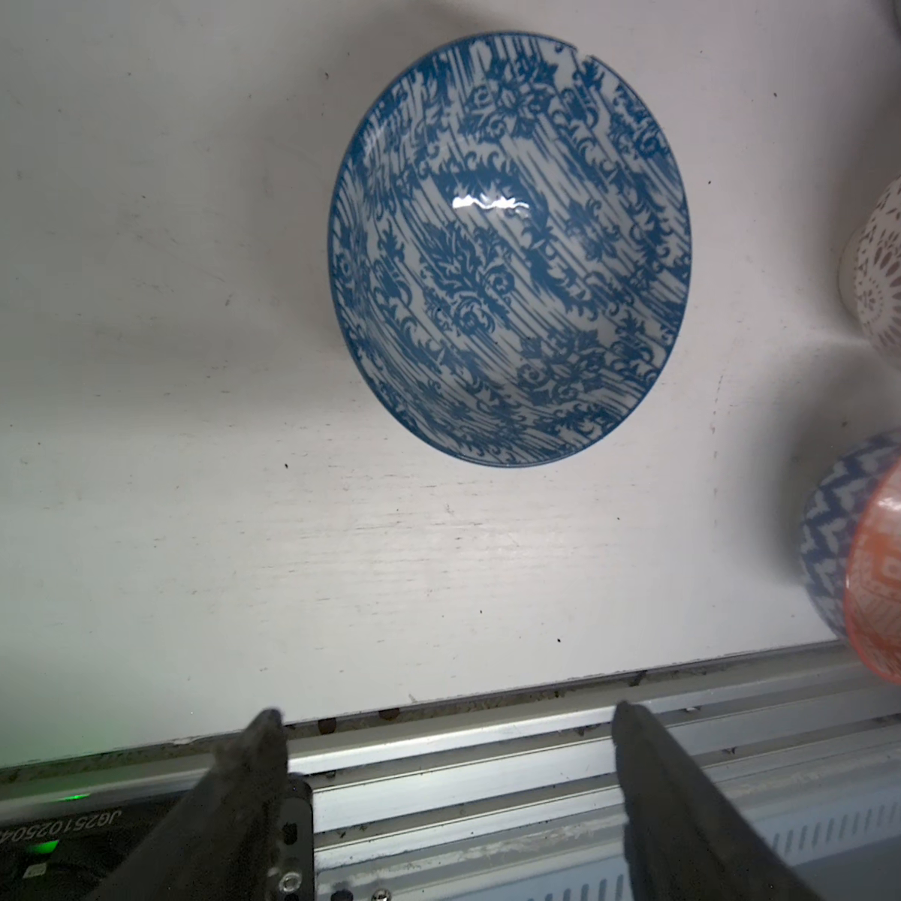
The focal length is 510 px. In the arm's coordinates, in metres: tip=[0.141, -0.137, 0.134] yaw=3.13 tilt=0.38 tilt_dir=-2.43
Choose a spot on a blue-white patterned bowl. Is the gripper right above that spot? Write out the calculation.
Blue-white patterned bowl: at (508, 242)
Where the gripper would land: (371, 507)
Gap right in the picture ≈ 0.057 m
Gap up in the picture ≈ 0.100 m
Picture right, in the arm's axes = (cos(yaw), sin(yaw)) = (cos(3.13), sin(3.13)) = (-1.000, 0.012)
Picture up, in the arm's axes = (-sin(yaw), cos(yaw)) = (-0.012, -1.000)
Move = gap right · picture right + gap up · picture up = 0.057 · (-1.000, 0.012) + 0.100 · (-0.012, -1.000) = (-0.058, -0.099) m
Goal = tip + move = (0.141, -0.137) + (-0.058, -0.099) = (0.083, -0.236) m
Length of the move = √((-0.058)² + (-0.099)²) = 0.115 m
Lined up (within 0.02 m)? 0.115 ≥ 0.02, so no
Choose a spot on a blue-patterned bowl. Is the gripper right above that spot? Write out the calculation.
Blue-patterned bowl: at (834, 511)
Where the gripper would land: (371, 507)
Gap right in the picture ≈ 0.199 m
Gap up in the picture ≈ -0.008 m
Picture right, in the arm's axes = (cos(yaw), sin(yaw)) = (cos(3.13), sin(3.13)) = (-1.000, 0.012)
Picture up, in the arm's axes = (-sin(yaw), cos(yaw)) = (-0.012, -1.000)
Move = gap right · picture right + gap up · picture up = 0.199 · (-1.000, 0.012) + (-0.008) · (-0.012, -1.000) = (-0.199, 0.010) m
Goal = tip + move = (0.141, -0.137) + (-0.199, 0.010) = (-0.058, -0.127) m
Length of the move = √((-0.199)² + 0.010²) = 0.199 m
Lined up (within 0.02 m)? 0.199 ≥ 0.02, so no
